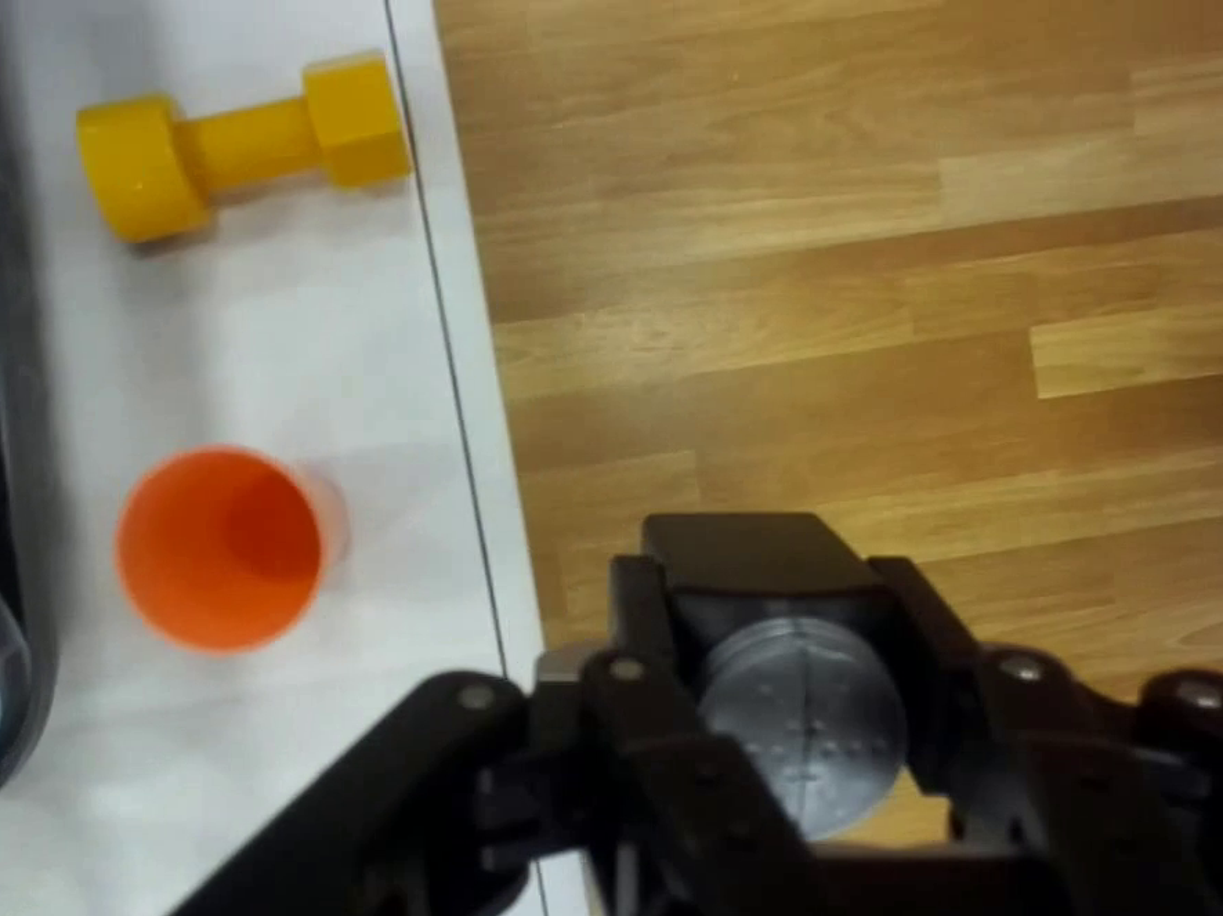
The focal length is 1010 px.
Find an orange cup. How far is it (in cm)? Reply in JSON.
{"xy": [231, 527], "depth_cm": 23.3}
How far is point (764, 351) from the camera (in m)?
0.363
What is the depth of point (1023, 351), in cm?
37.2
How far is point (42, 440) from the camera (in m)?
0.244
